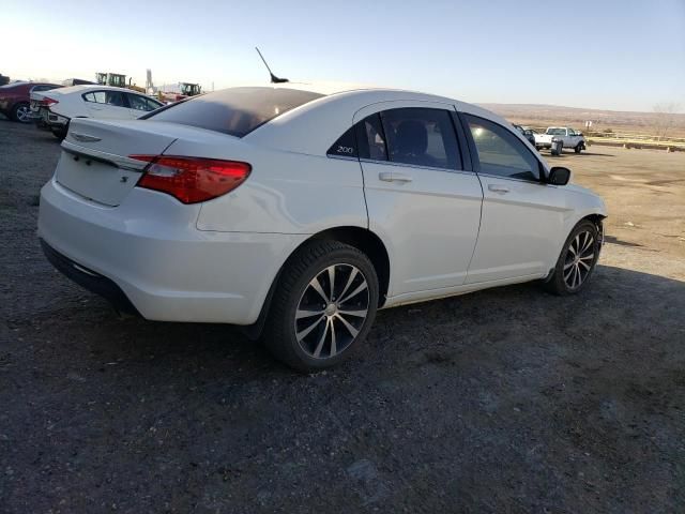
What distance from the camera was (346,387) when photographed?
10.4 ft

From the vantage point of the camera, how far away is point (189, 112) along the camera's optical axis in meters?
3.56

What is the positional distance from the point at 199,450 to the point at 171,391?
53cm

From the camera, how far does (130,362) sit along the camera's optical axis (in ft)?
10.3

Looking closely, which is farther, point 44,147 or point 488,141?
point 44,147

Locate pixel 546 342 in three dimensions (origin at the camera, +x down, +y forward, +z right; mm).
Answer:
(615, 4062, 1474)

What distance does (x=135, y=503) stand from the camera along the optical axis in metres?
2.12

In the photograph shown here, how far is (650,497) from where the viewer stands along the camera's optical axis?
2449 mm

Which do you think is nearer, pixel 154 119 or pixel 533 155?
pixel 154 119

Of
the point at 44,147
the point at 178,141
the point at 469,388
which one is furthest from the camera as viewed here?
the point at 44,147

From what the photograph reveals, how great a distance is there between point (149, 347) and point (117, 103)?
41.3 feet

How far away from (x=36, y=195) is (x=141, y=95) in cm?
827

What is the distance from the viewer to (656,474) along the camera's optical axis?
261cm

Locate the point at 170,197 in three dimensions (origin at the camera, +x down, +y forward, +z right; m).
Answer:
(-0.27, 2.59, -0.79)

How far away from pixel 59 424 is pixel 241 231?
1192 millimetres

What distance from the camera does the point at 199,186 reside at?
2.59 m

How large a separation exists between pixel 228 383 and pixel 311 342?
0.52 m

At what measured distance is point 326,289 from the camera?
3176mm

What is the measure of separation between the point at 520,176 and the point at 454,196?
0.92 metres

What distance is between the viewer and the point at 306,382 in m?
3.16

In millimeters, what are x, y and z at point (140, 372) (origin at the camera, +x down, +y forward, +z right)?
(628, 3064, -1100)

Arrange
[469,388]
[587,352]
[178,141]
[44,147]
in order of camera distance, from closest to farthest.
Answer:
[178,141] → [469,388] → [587,352] → [44,147]

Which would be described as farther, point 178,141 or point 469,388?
point 469,388
